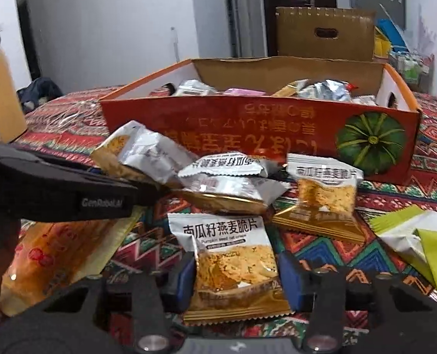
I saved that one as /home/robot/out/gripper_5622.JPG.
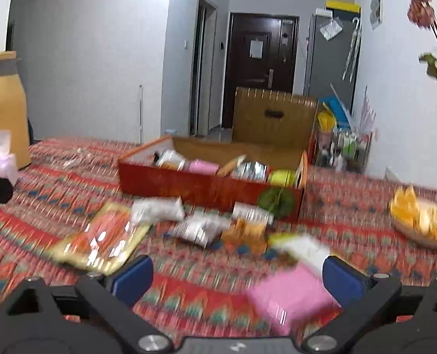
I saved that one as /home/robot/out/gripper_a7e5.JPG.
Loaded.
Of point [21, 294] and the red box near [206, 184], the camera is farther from the red box near [206, 184].
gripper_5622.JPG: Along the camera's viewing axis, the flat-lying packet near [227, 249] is 14.4 cm out.
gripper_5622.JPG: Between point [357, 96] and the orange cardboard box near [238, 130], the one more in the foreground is the orange cardboard box near [238, 130].
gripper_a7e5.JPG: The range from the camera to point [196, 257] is 34.5 cm.
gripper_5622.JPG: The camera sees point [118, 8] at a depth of 258.1 cm.
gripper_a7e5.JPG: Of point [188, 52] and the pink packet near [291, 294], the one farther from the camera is point [188, 52].
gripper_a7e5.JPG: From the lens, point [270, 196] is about 42.2 cm away.
